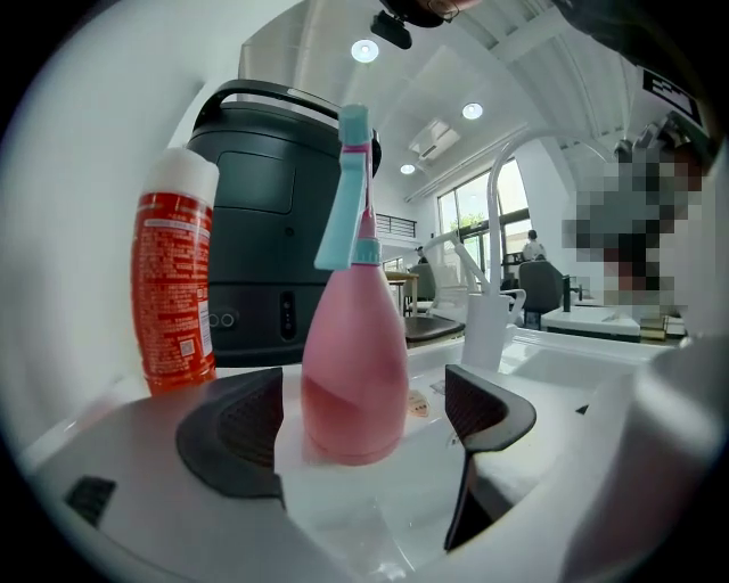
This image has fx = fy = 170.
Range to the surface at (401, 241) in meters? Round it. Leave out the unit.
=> 6.4
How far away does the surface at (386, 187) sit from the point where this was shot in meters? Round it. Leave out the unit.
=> 5.8
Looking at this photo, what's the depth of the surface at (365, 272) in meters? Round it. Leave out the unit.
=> 0.1
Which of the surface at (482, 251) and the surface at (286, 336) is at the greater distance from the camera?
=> surface at (482, 251)
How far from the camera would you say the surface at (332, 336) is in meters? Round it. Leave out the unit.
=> 0.1
